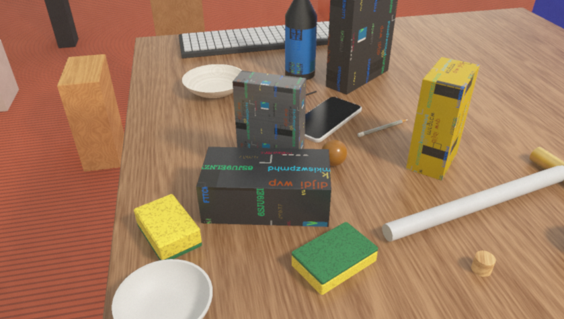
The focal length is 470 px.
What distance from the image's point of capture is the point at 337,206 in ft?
2.293

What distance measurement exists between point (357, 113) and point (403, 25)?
1.716ft

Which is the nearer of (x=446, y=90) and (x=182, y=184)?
(x=446, y=90)

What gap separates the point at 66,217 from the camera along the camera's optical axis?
1840mm

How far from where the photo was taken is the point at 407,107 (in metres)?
0.937

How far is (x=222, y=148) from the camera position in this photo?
70.4 cm

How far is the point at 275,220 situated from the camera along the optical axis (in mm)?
660

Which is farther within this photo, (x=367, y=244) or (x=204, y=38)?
(x=204, y=38)

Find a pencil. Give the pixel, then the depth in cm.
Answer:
(380, 127), 86.4 cm

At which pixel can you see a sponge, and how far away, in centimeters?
(334, 257), 58.4 centimeters

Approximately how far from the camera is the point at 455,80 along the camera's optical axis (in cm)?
67.1

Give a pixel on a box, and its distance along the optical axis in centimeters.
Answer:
(265, 187), 62.9 centimeters

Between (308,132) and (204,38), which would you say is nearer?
(308,132)

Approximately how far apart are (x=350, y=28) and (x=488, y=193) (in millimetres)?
406

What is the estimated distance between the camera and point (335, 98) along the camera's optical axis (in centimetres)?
95.3

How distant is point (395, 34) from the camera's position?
1255 mm

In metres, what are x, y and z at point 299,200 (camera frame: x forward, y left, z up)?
(0.637, -0.024, -0.055)

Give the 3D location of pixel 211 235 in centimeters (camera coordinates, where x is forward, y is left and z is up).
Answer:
(65.2, 9.7, -10.5)

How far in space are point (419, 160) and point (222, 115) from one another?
384 millimetres

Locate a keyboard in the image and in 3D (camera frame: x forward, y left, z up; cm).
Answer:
(240,40), at (118.1, 10.2, 29.7)

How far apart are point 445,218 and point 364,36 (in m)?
0.439
